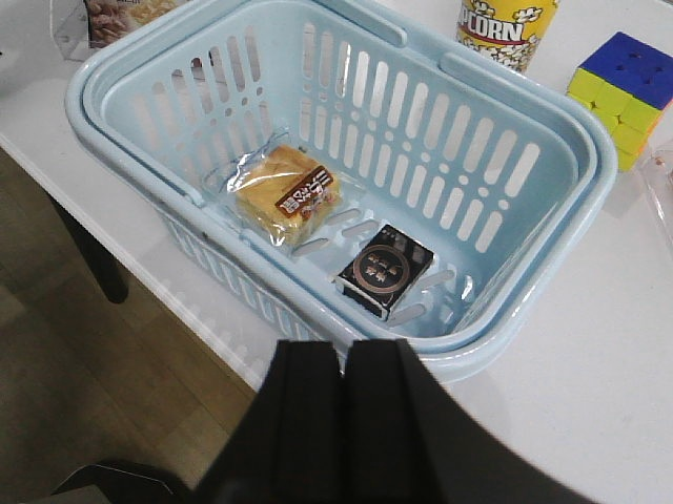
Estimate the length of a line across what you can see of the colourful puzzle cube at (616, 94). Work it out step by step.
Actual size ≈ 8.9 cm
Edges: (576, 70), (658, 120)
Size in pixels = √((658 − 576)² + (120 − 70)²) = 96 px
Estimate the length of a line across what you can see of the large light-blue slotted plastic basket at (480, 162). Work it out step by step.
Actual size ≈ 31.5 cm
Edges: (98, 53), (548, 278)
Size in pixels = √((548 − 98)² + (278 − 53)²) = 503 px
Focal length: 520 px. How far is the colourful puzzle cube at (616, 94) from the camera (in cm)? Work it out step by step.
Depth = focal length × actual size ÷ size in pixels = 520 × 8.9 ÷ 96 = 48.2 cm
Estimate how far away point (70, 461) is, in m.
1.087
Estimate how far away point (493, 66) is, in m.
0.360
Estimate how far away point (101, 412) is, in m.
1.144
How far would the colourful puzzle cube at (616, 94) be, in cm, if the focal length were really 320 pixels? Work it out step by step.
Depth = focal length × actual size ÷ size in pixels = 320 × 8.9 ÷ 96 = 29.7 cm
